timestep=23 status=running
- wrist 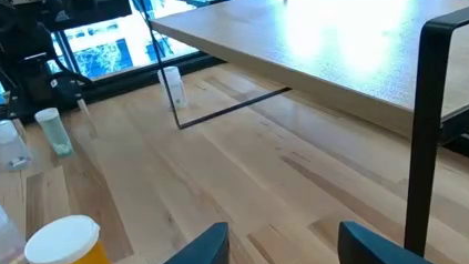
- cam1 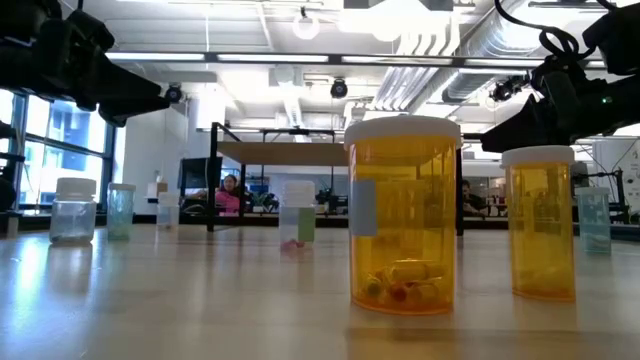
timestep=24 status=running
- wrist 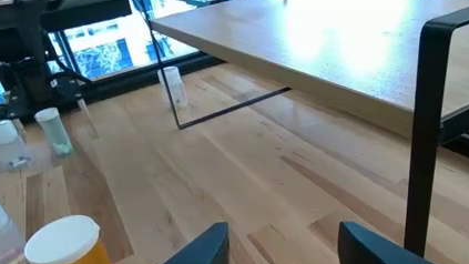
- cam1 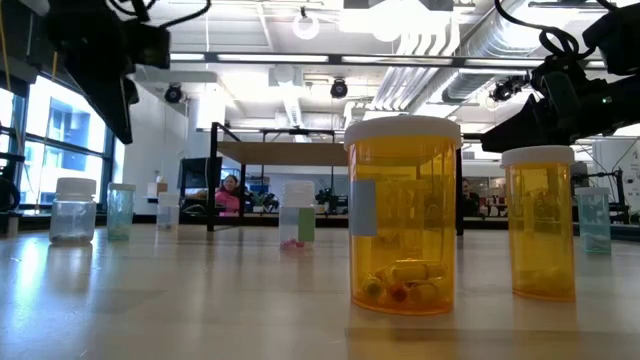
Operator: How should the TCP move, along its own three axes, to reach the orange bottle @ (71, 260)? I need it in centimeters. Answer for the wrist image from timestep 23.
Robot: Left: 12.5 cm, down: 7.2 cm and forward: 9.3 cm
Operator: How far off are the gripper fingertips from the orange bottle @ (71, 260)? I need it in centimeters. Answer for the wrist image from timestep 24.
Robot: 17.2 cm
